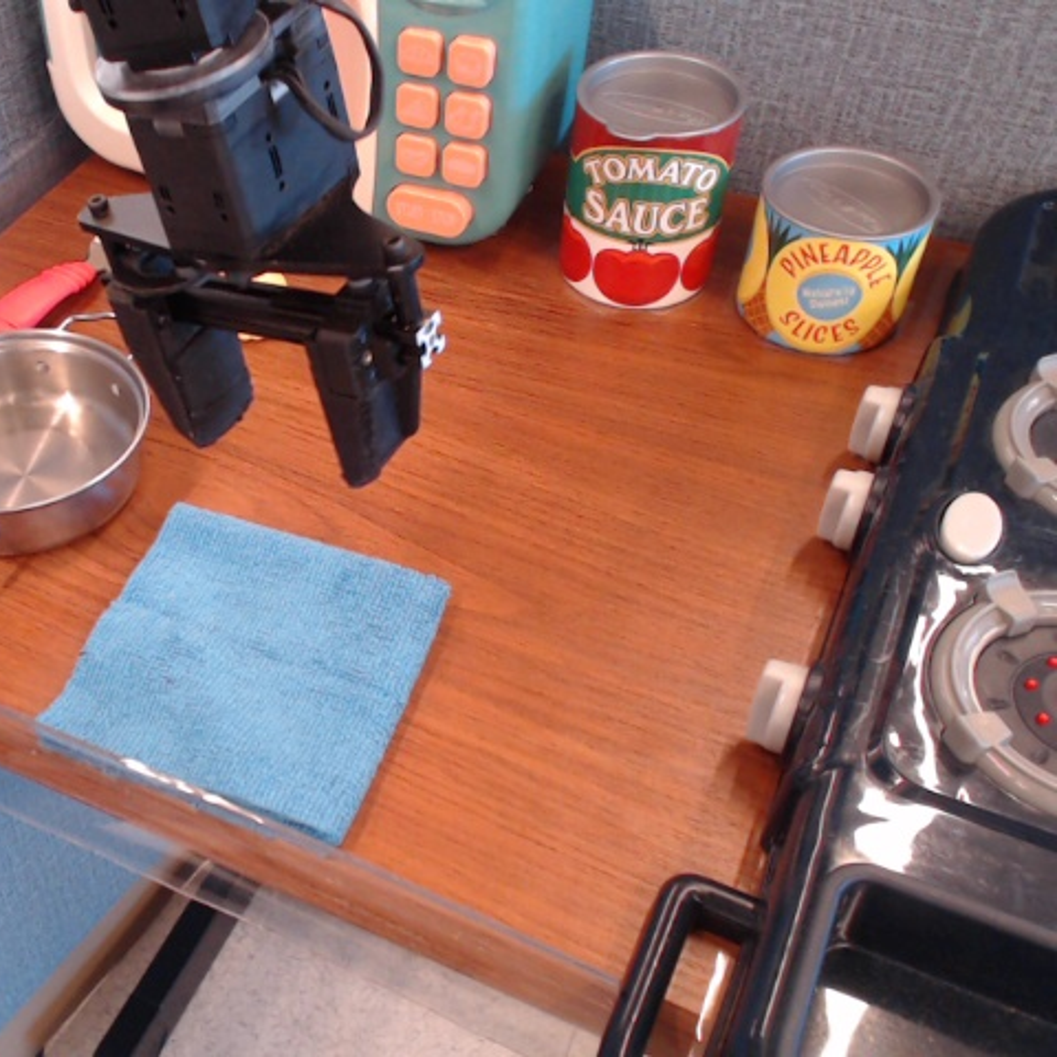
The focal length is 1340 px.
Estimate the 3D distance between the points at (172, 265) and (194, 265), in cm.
3.4
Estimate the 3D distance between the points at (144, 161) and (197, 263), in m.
0.026
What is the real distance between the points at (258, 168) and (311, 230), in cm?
1.9
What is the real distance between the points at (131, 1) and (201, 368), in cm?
10.8
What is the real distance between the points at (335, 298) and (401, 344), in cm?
2.4
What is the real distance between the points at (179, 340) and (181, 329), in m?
0.003
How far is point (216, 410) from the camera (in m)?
0.371
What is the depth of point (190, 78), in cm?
27.7
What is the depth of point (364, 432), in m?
0.322
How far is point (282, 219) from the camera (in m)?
0.312
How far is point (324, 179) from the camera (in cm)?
32.1
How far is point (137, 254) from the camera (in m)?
0.345
